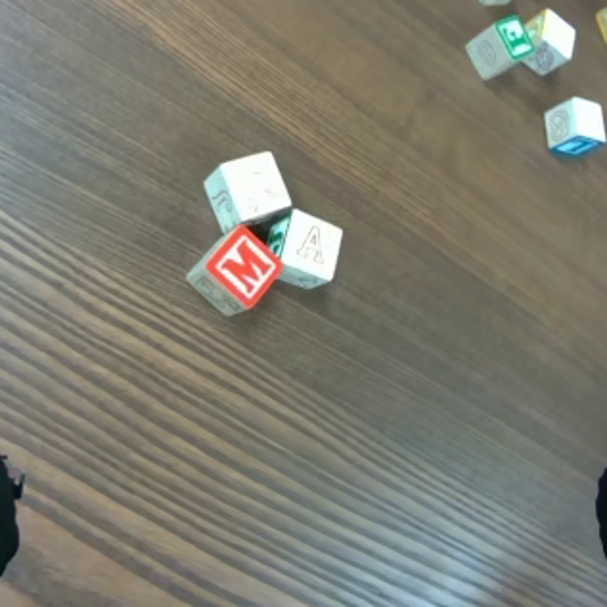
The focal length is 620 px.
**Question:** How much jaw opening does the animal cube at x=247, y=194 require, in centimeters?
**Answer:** 3.8

